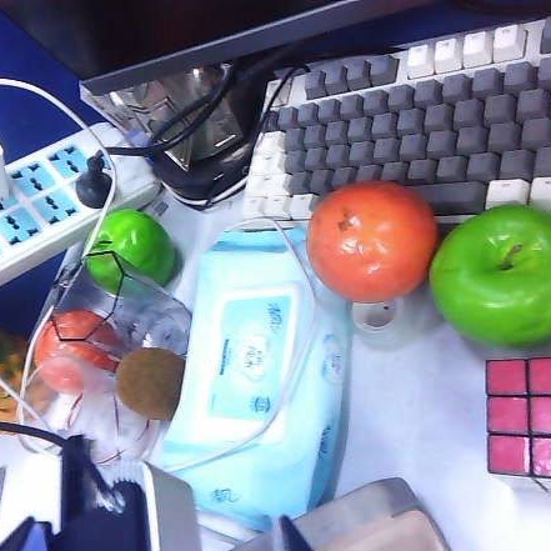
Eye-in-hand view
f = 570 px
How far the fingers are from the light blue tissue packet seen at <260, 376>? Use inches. About 11.7 in
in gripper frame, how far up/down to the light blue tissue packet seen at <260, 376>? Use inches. 6.6 in down
